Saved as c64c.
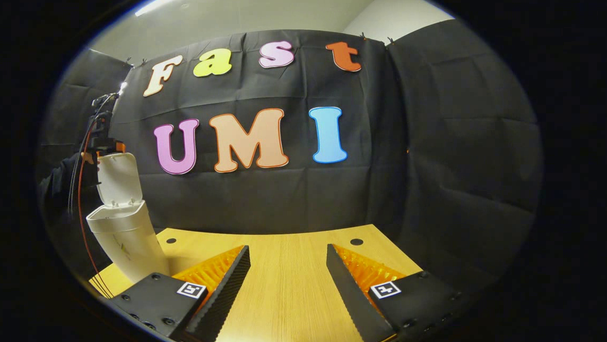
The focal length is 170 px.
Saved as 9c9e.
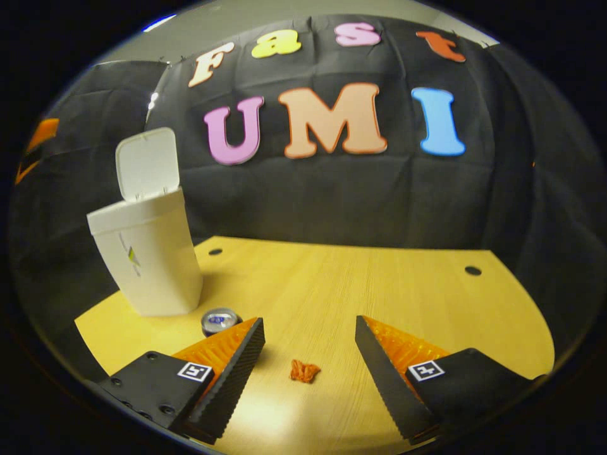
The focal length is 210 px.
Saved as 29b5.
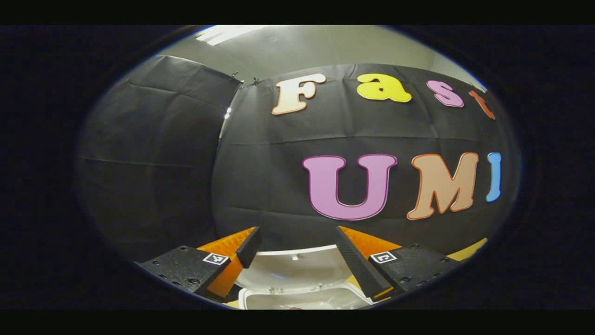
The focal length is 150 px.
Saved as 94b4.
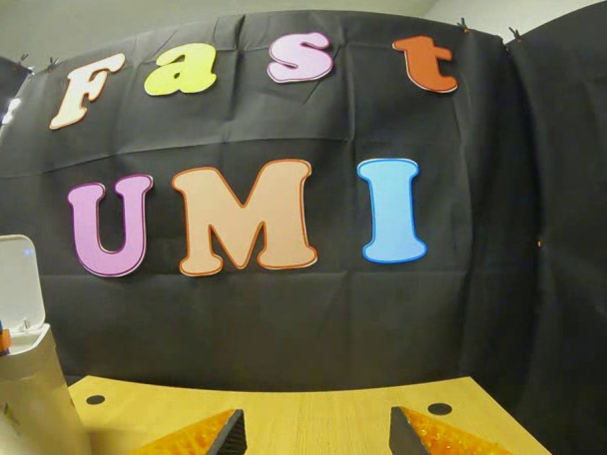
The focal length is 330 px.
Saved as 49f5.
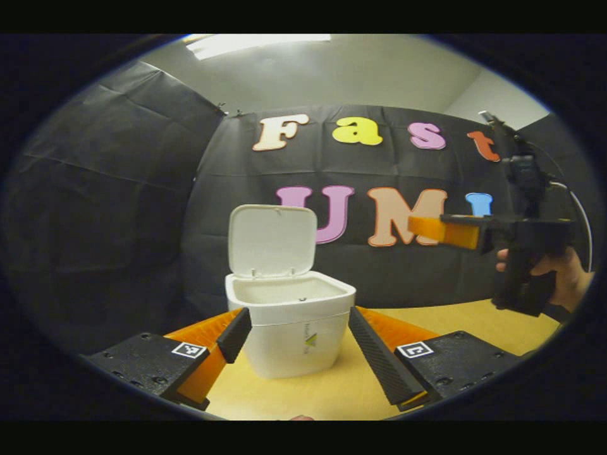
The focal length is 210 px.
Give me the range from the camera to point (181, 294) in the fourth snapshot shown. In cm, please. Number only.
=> 79.6
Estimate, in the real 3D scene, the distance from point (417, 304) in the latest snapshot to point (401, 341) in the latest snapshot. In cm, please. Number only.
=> 79.1
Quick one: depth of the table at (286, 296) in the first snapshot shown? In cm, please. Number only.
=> 35.3
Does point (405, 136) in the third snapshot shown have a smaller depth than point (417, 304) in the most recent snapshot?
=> yes
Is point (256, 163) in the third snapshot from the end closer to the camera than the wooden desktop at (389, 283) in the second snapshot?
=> no
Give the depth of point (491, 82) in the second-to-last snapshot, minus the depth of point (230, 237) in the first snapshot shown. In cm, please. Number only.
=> 17.5
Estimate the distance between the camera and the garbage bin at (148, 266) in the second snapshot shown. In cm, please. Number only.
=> 30.9
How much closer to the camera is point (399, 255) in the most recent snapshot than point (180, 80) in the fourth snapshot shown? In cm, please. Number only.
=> 18.5
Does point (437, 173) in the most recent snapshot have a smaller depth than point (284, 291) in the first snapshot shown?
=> no
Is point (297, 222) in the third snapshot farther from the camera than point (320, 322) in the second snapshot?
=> yes
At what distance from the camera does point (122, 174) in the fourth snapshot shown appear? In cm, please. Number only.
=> 82.7
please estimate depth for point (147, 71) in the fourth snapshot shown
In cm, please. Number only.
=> 88.5
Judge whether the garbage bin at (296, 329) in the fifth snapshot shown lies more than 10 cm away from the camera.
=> yes
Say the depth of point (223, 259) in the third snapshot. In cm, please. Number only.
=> 6.5
